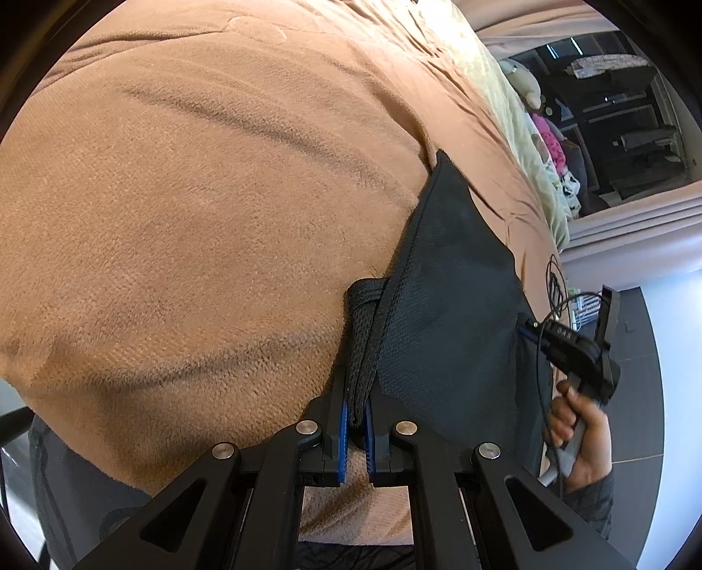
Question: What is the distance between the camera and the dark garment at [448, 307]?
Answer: ~18.5 cm

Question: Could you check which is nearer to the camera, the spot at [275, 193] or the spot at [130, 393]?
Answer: the spot at [130, 393]

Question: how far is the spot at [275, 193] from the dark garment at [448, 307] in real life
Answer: ~13.8 cm

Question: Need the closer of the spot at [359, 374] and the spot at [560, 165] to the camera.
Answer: the spot at [359, 374]

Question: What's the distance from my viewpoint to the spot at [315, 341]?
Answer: ~11.3 cm

